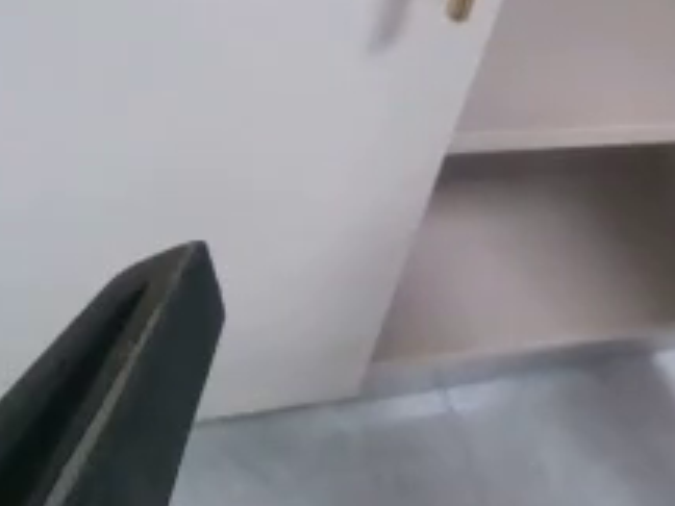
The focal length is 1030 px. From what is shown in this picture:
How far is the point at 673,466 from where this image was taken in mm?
997

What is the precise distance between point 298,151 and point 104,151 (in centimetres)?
10.0

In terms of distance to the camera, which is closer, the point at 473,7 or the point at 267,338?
the point at 473,7

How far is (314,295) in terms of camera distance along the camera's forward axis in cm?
70.7

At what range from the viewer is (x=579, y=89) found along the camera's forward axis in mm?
689

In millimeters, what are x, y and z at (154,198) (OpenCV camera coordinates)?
(-94, -29, 573)

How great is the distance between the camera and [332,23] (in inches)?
19.61

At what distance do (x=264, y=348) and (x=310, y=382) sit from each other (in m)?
0.09

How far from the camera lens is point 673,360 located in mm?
1062

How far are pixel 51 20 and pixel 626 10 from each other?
0.45m

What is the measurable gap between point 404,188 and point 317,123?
3.68 inches

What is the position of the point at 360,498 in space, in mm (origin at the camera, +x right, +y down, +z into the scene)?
(23, 223, 924)

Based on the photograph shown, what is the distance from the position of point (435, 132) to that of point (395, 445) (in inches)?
17.44

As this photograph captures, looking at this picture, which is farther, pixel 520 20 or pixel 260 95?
pixel 520 20

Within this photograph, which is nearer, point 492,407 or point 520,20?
point 520,20

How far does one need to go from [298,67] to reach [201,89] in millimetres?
47

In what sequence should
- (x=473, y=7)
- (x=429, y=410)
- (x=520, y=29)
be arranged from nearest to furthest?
(x=473, y=7) → (x=520, y=29) → (x=429, y=410)

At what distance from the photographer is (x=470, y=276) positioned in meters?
0.91

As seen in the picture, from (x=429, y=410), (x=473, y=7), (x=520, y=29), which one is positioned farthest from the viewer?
(x=429, y=410)

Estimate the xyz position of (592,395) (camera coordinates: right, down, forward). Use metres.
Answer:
(0.264, 0.147, 1.024)

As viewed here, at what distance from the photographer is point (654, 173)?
3.279 ft

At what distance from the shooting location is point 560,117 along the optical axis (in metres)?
0.67

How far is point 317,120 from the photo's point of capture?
556 mm
